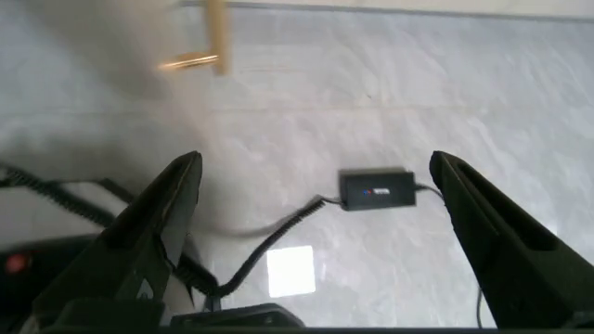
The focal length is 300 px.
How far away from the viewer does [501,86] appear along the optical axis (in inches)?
37.06

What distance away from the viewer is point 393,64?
882 mm

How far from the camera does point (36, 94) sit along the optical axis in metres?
0.711

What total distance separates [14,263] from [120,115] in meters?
0.387

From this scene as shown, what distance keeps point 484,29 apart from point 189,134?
0.944m

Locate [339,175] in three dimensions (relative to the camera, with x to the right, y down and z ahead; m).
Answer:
(0.119, 0.027, 0.828)

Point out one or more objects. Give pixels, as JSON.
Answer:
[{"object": "cable", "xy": [376, 188]}]

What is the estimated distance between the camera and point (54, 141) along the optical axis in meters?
0.713

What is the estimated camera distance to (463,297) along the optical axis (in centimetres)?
86.2

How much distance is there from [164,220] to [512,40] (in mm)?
1213

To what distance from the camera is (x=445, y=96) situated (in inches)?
35.60

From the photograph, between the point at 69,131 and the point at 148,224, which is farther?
the point at 69,131

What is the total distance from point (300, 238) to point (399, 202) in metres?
0.278

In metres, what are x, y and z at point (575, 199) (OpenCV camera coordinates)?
(0.885, 0.108, 0.953)

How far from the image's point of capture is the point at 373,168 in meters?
0.845

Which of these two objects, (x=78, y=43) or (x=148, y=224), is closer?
(x=148, y=224)

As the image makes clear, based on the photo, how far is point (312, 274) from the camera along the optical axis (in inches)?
31.15
